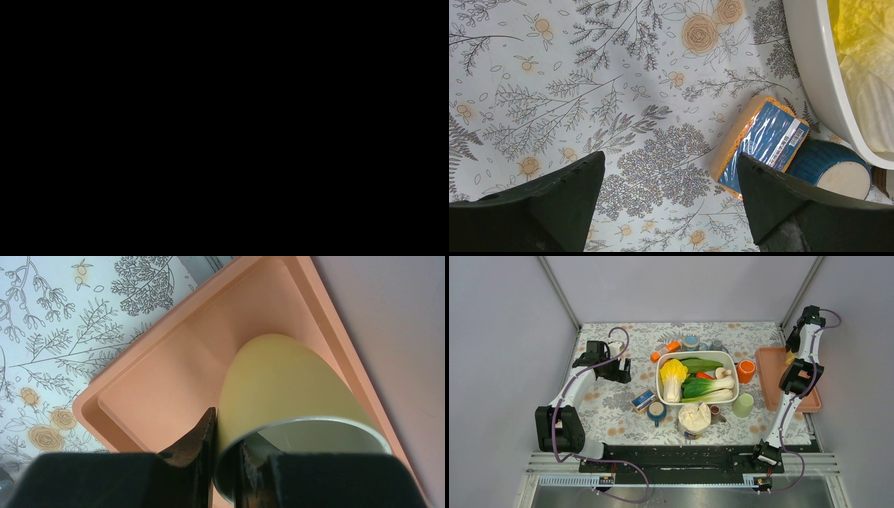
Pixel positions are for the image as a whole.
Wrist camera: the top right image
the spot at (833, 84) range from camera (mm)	186
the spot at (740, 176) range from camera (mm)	141
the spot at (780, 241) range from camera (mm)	88
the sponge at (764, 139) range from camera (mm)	237
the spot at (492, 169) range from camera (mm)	242
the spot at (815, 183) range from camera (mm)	226
